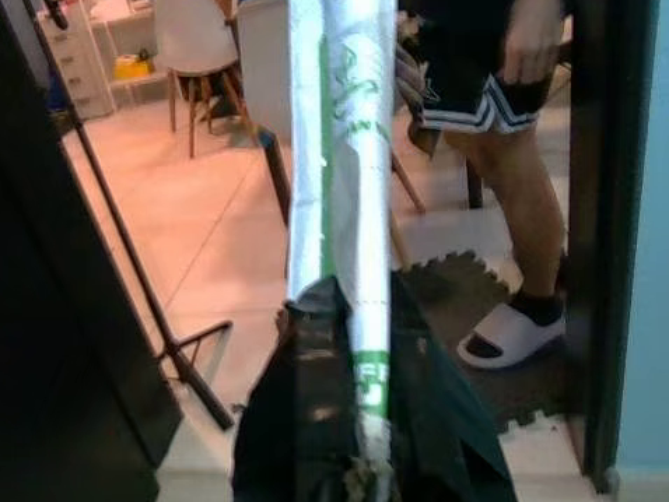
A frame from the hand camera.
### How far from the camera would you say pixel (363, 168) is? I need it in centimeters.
8.8 centimeters

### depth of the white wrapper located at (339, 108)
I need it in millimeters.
97 millimeters

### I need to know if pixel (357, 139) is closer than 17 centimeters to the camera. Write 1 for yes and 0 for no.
1

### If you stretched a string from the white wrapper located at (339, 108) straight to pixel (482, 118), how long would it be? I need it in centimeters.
78.9 centimeters

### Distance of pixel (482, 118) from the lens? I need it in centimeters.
83.8 centimeters

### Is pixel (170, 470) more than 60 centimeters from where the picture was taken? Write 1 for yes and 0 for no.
1

